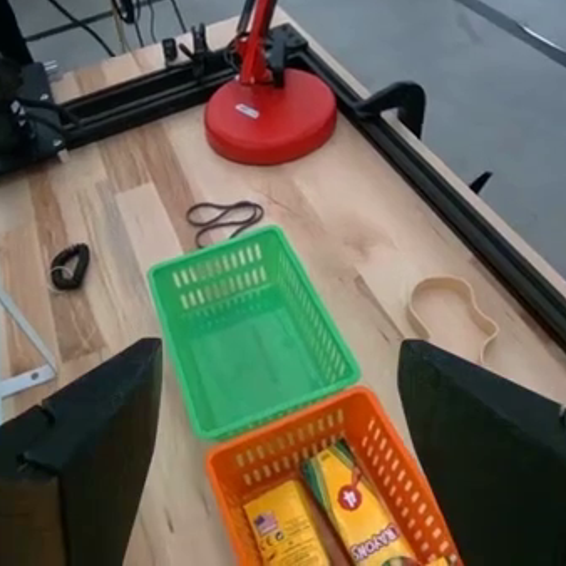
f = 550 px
Moving straight along its axis, the tool tip reaches the level of the orange tray seen at (253, 463) after 188 mm.
In camera coordinates, the green tray seen at (260, 355) has a depth of 435 mm.
